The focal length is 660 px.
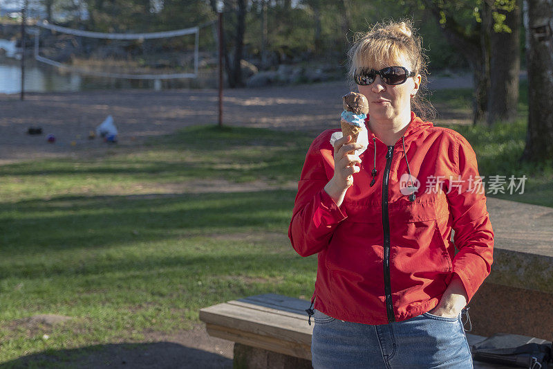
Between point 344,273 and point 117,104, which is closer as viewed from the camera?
point 344,273

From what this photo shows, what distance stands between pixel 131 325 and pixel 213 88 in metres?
26.1

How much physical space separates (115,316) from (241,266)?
148 cm

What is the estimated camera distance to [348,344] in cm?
203

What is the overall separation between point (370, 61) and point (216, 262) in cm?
444

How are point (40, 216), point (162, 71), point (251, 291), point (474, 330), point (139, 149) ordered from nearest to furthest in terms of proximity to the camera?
point (474, 330) < point (251, 291) < point (40, 216) < point (139, 149) < point (162, 71)

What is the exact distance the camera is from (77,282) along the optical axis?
18.8 ft

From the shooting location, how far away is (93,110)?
1936cm

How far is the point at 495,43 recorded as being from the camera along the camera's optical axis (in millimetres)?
14305

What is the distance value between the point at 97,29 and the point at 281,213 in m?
47.8

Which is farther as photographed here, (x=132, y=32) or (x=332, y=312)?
(x=132, y=32)

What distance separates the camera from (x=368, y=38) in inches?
84.6

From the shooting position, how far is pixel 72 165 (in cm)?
1159

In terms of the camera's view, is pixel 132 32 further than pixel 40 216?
Yes

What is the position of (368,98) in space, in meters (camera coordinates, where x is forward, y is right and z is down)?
(2.10, 0.29, -0.27)

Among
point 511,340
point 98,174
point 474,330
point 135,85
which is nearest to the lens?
point 511,340

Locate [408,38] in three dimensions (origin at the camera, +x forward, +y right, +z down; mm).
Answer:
(2170, 435, -479)

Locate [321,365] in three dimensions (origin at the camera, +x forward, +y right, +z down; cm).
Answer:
(210, 14, 57)

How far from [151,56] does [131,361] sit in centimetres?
4043

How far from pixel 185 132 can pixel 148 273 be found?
10.2 meters

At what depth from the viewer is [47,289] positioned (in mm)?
5535

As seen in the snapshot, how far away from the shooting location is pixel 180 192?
9742 millimetres

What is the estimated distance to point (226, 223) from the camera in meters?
7.79
